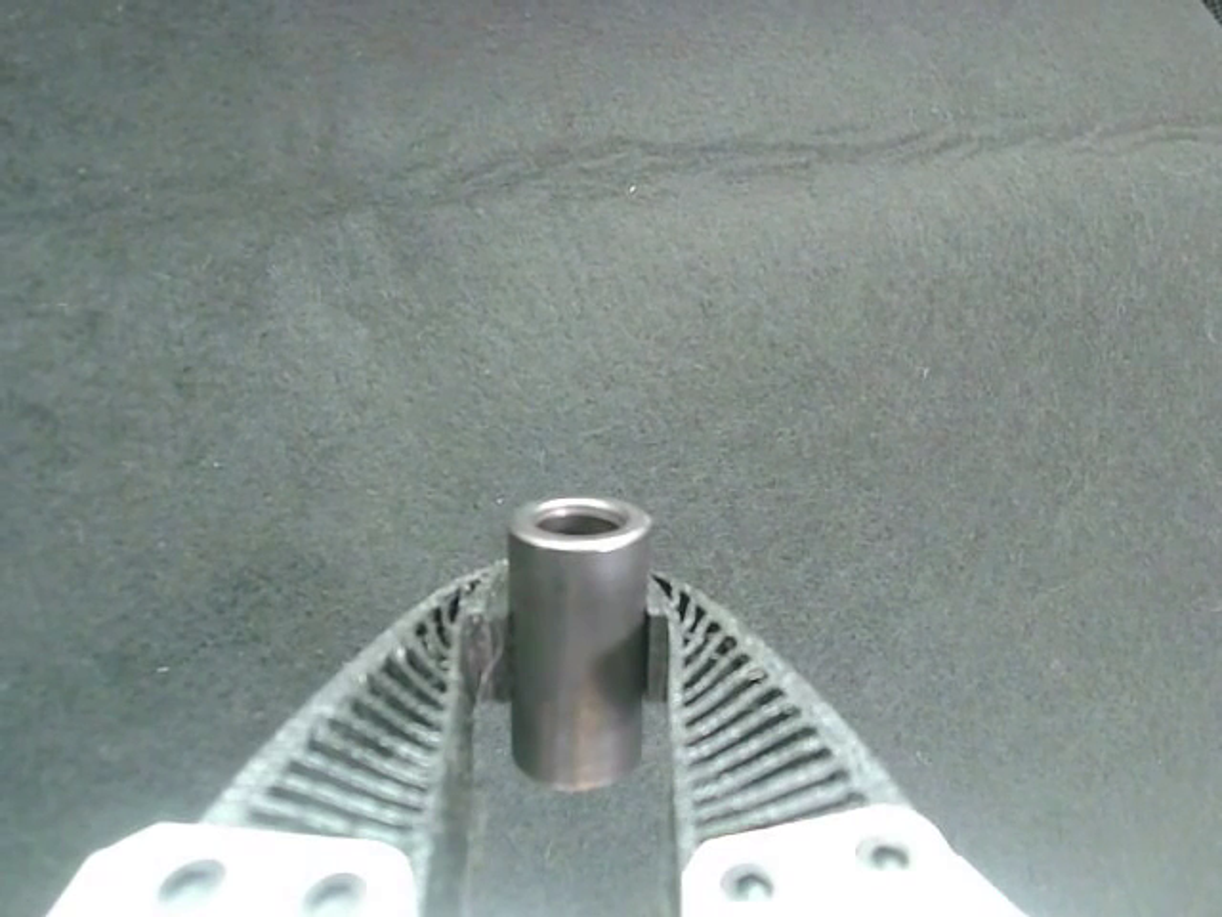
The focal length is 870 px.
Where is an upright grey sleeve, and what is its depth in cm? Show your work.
Position in the image: (577, 574)
Edges: (568, 790), (576, 498)
Span in pixels = √((576 - 568)² + (790 - 498)²) = 292 px
Real span ≈ 4.0 cm
Distance = focal length × real span / span in pixels = 870 × 4.0 / 292 = 11.9 cm
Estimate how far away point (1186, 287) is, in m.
0.287
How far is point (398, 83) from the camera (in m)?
0.223
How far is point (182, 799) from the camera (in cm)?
14.5
